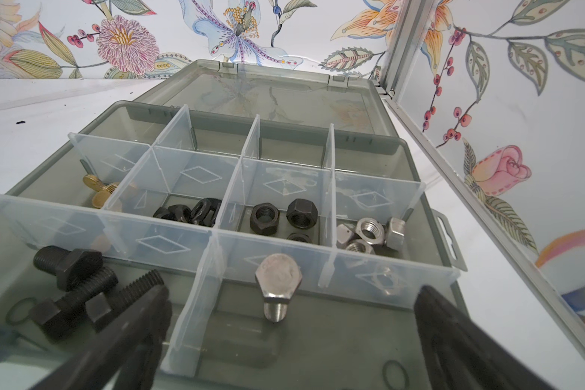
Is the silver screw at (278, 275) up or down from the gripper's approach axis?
Down.
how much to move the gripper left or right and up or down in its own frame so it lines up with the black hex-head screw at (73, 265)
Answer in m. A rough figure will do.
0.14 m to the left, 0.04 m down.
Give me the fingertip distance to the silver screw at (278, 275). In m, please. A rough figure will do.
~0.05 m.
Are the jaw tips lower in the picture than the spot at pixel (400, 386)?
No.
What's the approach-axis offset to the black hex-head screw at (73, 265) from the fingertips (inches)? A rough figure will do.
~2 in.
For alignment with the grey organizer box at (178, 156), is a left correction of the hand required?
Yes.
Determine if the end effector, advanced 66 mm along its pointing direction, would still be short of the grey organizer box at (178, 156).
Yes.
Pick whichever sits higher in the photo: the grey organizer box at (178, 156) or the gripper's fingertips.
The grey organizer box at (178, 156).
